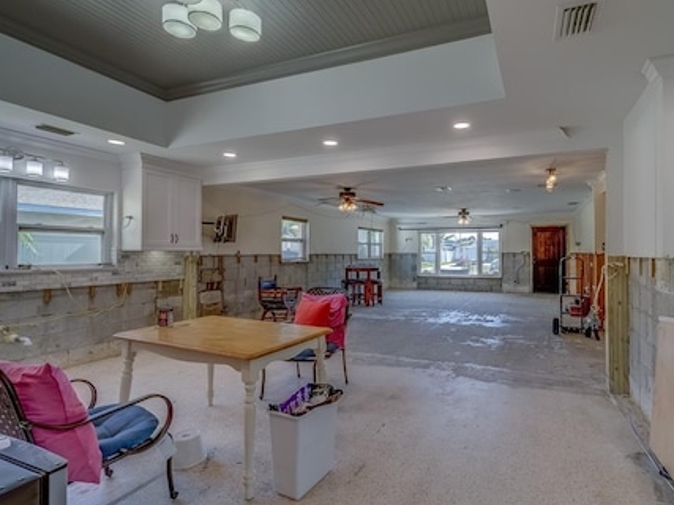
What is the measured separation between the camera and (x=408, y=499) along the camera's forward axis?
6.62ft

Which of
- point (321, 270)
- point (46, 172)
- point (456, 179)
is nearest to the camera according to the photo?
point (46, 172)

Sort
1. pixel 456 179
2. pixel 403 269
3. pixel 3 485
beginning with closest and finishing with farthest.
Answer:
1. pixel 3 485
2. pixel 456 179
3. pixel 403 269

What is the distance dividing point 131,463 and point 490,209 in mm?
9018

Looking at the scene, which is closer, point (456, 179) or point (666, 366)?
point (666, 366)

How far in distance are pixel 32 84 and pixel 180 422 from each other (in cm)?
296

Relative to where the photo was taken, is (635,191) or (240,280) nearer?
(635,191)

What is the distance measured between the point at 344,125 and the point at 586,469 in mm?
3204

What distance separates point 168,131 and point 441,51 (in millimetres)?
3171

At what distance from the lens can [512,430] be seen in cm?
267

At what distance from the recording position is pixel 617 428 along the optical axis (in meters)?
2.57

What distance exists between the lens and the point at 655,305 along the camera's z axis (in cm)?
241

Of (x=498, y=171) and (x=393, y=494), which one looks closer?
(x=393, y=494)

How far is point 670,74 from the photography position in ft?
6.91

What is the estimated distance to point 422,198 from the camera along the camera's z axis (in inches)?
313

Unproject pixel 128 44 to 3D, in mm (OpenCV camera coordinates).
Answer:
(-1733, -1784, 3549)

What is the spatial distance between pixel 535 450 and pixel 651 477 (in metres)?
0.62

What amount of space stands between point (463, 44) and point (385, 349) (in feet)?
11.9

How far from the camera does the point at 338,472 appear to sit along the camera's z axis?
2.30 metres

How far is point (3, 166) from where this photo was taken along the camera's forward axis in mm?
4118

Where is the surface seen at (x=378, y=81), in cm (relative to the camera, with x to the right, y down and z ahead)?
(39, -150, 332)

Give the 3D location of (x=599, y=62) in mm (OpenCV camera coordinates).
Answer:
(1663, -1205, 2200)

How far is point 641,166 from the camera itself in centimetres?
263
